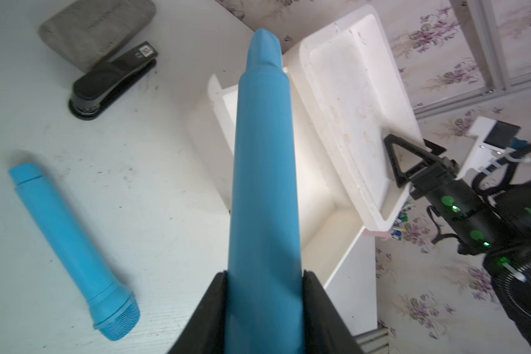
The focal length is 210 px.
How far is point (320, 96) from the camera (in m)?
0.245
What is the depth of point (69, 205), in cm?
28.3
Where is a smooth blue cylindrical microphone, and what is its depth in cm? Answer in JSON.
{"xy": [110, 300], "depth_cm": 26.7}
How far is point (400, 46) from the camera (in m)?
0.574
